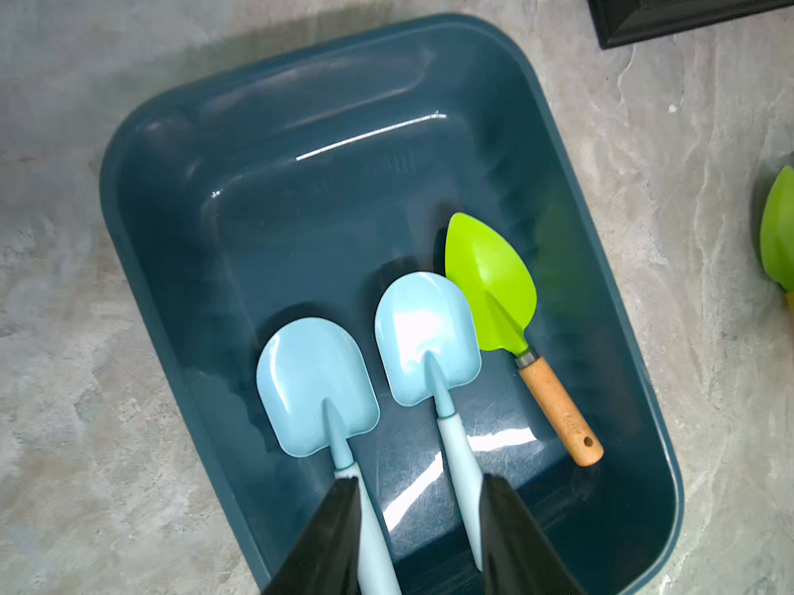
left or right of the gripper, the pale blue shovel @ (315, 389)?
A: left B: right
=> A
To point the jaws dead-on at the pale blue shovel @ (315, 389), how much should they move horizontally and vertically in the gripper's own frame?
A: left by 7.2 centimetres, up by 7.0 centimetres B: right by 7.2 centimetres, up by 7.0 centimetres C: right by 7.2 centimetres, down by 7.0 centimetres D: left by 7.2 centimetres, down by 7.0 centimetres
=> D
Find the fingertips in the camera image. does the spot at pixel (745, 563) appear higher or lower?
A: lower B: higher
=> A
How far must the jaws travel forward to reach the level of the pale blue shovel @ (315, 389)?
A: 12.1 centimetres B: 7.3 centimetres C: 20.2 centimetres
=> A
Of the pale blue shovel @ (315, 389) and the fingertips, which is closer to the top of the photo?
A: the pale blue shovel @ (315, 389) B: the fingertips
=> A
